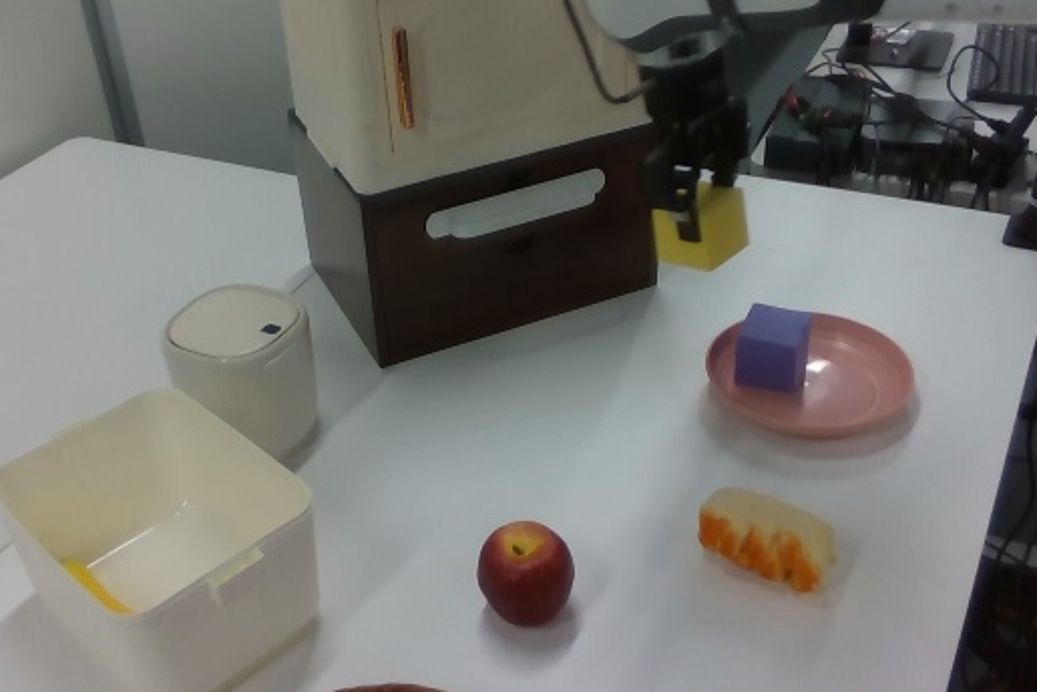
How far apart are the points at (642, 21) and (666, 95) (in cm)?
17.8
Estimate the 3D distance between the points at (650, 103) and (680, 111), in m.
0.031
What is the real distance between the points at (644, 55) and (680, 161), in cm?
11.0
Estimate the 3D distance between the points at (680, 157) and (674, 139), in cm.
2.2
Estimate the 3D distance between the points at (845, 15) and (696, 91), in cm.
28.2
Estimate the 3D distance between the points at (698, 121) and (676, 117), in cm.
3.5
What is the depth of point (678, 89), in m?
1.055
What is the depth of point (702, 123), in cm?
109.9
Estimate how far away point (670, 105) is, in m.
1.067
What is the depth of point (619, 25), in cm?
91.2
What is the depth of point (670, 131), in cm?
108.0
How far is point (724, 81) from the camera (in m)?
1.067
